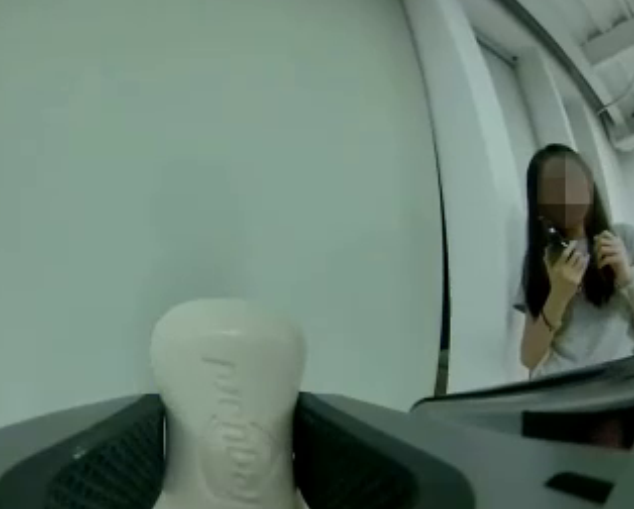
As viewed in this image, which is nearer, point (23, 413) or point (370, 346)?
point (23, 413)

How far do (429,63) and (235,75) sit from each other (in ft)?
2.995

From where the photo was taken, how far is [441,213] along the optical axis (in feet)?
3.900

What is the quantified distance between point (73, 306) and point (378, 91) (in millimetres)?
1215

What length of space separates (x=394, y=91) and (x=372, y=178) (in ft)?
1.447

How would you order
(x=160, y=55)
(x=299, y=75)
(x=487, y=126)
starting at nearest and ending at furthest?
(x=160, y=55) < (x=299, y=75) < (x=487, y=126)

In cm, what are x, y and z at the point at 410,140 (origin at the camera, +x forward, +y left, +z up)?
(115.7, -37.1, 43.0)

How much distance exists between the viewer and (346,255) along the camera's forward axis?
3.006 feet

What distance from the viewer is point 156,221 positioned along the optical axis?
0.637m

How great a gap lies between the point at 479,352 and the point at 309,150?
34.73 inches

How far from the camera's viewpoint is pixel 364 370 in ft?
2.992

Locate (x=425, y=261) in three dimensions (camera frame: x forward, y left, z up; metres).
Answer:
(1.101, -0.382, -0.025)

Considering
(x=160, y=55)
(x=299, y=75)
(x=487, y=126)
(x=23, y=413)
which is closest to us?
(x=23, y=413)

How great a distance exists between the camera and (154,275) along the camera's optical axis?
0.620 metres

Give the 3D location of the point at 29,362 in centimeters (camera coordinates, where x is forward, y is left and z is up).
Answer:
(44.1, 59.2, -24.3)

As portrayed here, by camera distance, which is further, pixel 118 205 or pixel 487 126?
pixel 487 126

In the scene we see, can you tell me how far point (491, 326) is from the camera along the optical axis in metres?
1.014

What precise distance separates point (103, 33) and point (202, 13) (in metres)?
0.327

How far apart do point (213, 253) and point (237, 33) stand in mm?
724

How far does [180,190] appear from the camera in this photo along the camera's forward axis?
0.677 metres

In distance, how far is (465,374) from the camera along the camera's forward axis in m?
1.065

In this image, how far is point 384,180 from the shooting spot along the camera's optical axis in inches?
41.12

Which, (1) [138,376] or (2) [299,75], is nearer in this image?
(1) [138,376]
